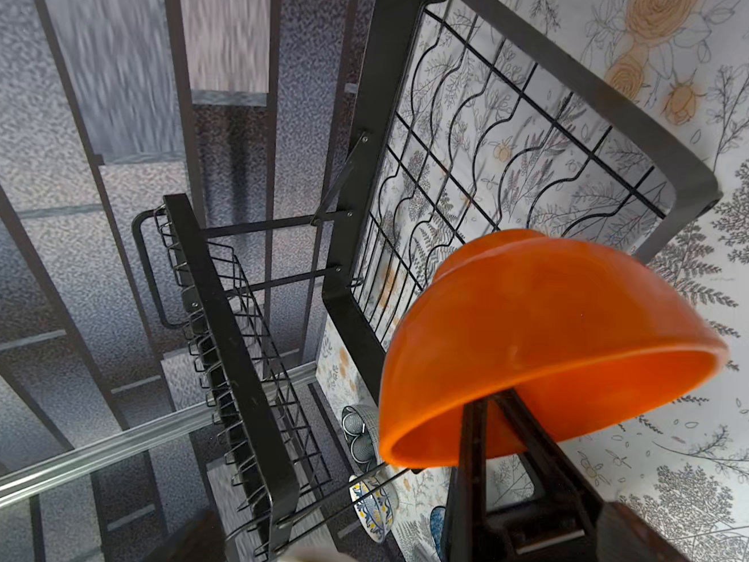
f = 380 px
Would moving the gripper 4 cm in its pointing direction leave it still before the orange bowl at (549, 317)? no
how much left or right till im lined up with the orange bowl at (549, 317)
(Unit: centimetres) right by 3.6
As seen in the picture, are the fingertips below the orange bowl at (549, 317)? yes
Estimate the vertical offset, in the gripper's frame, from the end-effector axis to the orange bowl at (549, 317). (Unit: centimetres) up by 4.1
